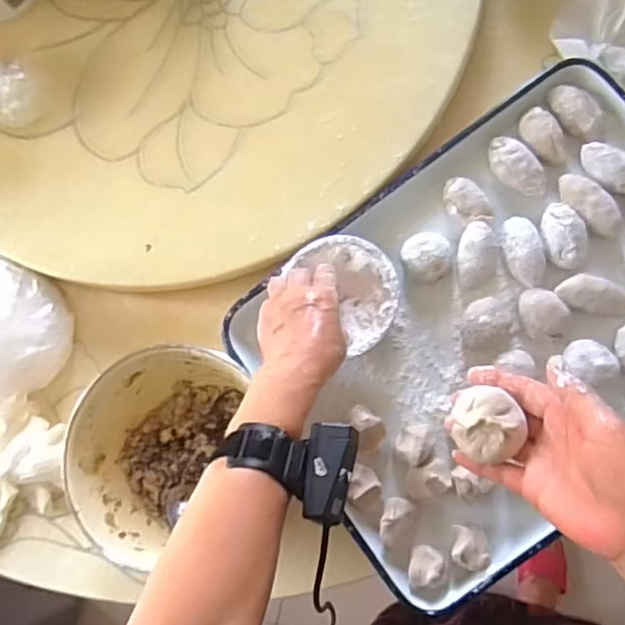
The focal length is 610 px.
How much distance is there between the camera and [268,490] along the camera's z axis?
0.42 m

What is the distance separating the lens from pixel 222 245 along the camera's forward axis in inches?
25.28

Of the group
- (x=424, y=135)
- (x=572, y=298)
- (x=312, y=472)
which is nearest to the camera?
(x=312, y=472)

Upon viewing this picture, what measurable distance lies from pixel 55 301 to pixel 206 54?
306 millimetres

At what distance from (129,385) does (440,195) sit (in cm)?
36.0

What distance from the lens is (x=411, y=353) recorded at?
603 mm

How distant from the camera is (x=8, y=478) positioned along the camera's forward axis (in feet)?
2.15

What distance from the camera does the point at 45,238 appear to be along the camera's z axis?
69.0 centimetres

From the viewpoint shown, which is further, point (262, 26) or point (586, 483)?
point (262, 26)

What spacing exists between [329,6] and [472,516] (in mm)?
537

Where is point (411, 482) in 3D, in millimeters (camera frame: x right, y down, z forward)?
(98, 164, 569)

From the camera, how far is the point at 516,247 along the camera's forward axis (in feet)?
1.88

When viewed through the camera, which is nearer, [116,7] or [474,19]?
[474,19]

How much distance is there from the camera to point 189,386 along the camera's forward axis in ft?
2.13

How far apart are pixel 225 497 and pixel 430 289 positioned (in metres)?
0.30

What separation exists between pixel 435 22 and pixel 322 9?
0.12 metres

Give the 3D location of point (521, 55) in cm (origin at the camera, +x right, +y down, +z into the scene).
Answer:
(22.3, -26.8, 64.0)

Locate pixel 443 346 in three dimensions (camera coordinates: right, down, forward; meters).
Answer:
(0.134, 0.035, 0.597)

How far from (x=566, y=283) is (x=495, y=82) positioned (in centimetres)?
23.2

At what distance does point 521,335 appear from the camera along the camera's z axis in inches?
22.63

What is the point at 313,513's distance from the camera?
0.42 m

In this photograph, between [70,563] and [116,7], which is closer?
[70,563]

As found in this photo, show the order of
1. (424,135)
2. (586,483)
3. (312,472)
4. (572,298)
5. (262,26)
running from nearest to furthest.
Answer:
(586,483) < (312,472) < (572,298) < (424,135) < (262,26)
